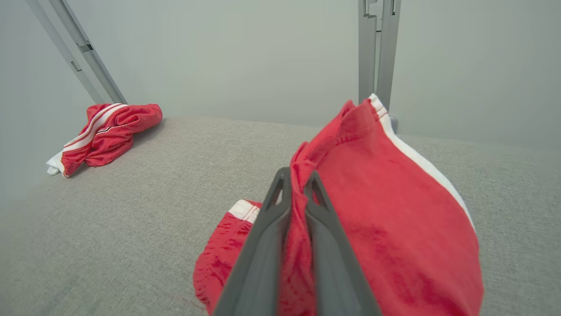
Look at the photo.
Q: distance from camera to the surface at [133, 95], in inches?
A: approx. 39.3 in
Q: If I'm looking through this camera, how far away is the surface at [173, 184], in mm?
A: approx. 321 mm
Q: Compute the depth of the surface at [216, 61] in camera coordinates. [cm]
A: approx. 71.4 cm
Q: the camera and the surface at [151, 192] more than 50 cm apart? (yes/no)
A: no
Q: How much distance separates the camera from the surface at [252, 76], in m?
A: approx. 0.693 m
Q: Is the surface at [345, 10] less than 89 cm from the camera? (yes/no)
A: yes
